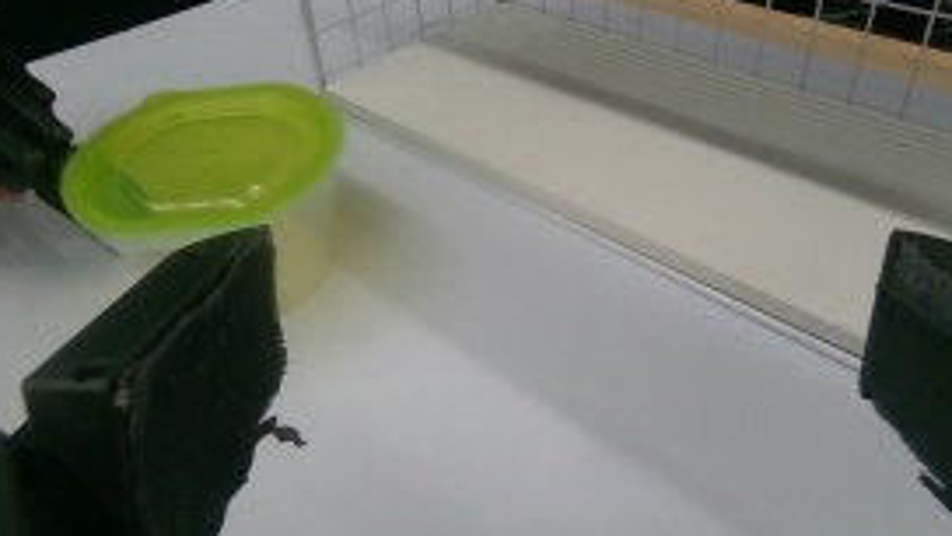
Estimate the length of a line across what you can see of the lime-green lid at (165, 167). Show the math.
Physical span ≈ 10.9 cm
Edges: (63, 177), (338, 152)
Span in the image = √((338 - 63)² + (177 - 152)²) = 276 px
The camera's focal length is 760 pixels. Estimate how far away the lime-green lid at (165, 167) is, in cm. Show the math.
Depth = focal length × physical span / span in the image = 760 × 10.9 / 276 = 30.0 cm
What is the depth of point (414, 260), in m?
0.33
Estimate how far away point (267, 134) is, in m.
0.33
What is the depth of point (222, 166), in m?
0.33
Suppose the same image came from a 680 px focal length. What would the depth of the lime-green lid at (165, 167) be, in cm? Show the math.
Depth = focal length × physical span / span in the image = 680 × 10.9 / 276 = 26.9 cm
